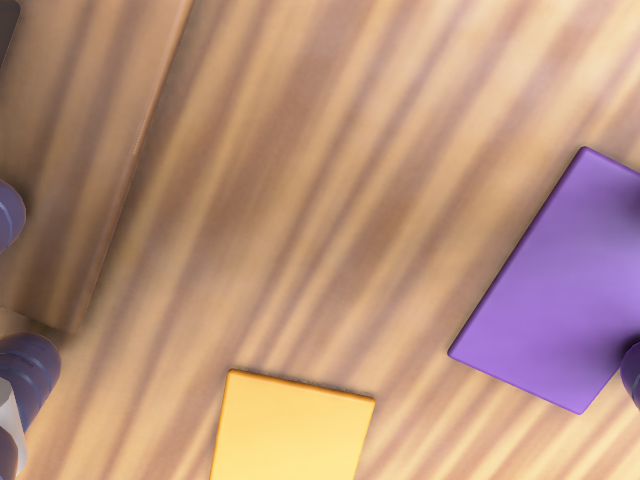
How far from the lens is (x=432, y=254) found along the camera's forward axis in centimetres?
21.1

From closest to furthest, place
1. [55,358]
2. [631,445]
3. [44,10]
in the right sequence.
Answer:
[44,10] → [55,358] → [631,445]

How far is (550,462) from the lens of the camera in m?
0.24

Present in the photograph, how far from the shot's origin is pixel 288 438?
240 millimetres

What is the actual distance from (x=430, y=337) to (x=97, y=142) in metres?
0.14

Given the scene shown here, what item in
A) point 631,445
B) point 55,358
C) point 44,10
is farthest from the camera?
point 631,445

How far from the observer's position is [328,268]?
0.22 m

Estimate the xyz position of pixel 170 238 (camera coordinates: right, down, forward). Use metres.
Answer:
(-0.055, -0.001, 0.215)

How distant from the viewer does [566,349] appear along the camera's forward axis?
218mm

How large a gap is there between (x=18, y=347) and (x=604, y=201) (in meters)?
0.20

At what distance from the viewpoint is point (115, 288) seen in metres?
0.22

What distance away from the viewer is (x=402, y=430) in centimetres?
24.0

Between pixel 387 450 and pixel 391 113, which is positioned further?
pixel 387 450

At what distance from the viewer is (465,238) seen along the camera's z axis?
208 mm

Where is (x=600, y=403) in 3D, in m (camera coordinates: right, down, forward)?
(0.110, 0.064, 0.230)

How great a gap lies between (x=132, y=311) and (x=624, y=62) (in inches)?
7.56

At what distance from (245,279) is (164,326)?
39 mm

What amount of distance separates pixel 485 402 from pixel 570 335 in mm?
43

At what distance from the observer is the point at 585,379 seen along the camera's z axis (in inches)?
8.73

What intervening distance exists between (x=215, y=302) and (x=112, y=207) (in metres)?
0.05

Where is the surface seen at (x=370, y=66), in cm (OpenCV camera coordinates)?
(1.6, -5.6, 18.9)

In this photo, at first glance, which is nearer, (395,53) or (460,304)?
(395,53)
